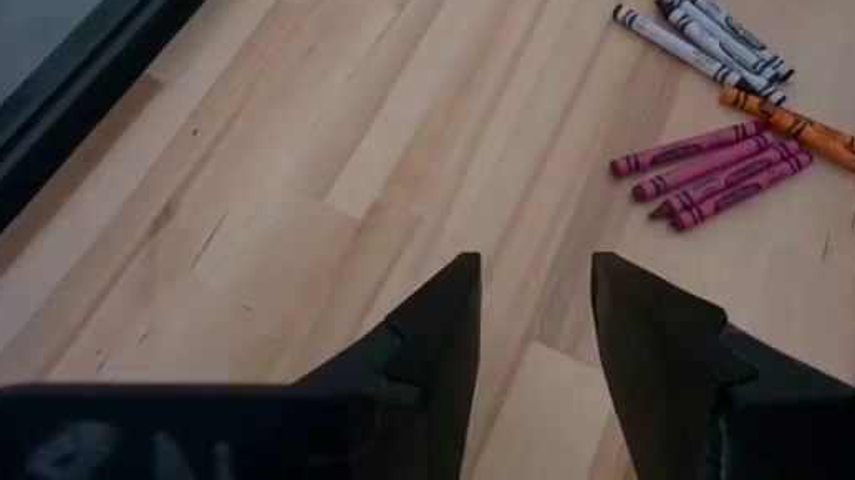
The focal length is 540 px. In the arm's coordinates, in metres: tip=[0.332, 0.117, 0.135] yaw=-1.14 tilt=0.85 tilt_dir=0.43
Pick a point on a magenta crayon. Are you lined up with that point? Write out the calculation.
Magenta crayon: pixel (686, 217)
Going straight down, the gripper lands at: (522, 386)
Error right in the image: about 0.079 m
Error up in the image: about 0.074 m
Image right, in the arm's axes = (cos(yaw), sin(yaw)) = (cos(-1.14), sin(-1.14)) = (0.418, -0.909)
Image up, in the arm's axes = (-sin(yaw), cos(yaw)) = (0.909, 0.418)
Move = error right * image right + error up * image up = 0.079 * (0.418, -0.909) + 0.074 * (0.909, 0.418) = (0.100, -0.041) m
New position = tip + move = (0.332, 0.117) + (0.100, -0.041) = (0.432, 0.076) m
Distance to move = sqrt(0.100^2 + (-0.041)^2) = 0.108 m
Lined up (within 0.02 m)? 0.108 >= 0.02, so no
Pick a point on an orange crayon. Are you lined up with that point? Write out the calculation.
Orange crayon: pixel (789, 123)
Going straight down, the gripper lands at: (522, 386)
Error right in the image: about 0.140 m
Error up in the image: about 0.124 m
Image right, in the arm's axes = (cos(yaw), sin(yaw)) = (cos(-1.14), sin(-1.14)) = (0.418, -0.909)
Image up, in the arm's axes = (-sin(yaw), cos(yaw)) = (0.909, 0.418)
Move = error right * image right + error up * image up = 0.140 * (0.418, -0.909) + 0.124 * (0.909, 0.418) = (0.171, -0.075) m
New position = tip + move = (0.332, 0.117) + (0.171, -0.075) = (0.503, 0.042) m
Distance to move = sqrt(0.171^2 + (-0.075)^2) = 0.187 m
Lined up (within 0.02 m)? 0.187 >= 0.02, so no
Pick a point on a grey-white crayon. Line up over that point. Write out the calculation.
Grey-white crayon: pixel (686, 52)
Going straight down, the gripper lands at: (522, 386)
Error right in the image: about 0.095 m
Error up in the image: about 0.172 m
Image right, in the arm's axes = (cos(yaw), sin(yaw)) = (cos(-1.14), sin(-1.14)) = (0.418, -0.909)
Image up, in the arm's axes = (-sin(yaw), cos(yaw)) = (0.909, 0.418)
Move = error right * image right + error up * image up = 0.095 * (0.418, -0.909) + 0.172 * (0.909, 0.418) = (0.196, -0.014) m
New position = tip + move = (0.332, 0.117) + (0.196, -0.014) = (0.528, 0.103) m
Distance to move = sqrt(0.196^2 + (-0.014)^2) = 0.196 m
Lined up before moving (within 0.02 m)? 0.196 >= 0.02, so no
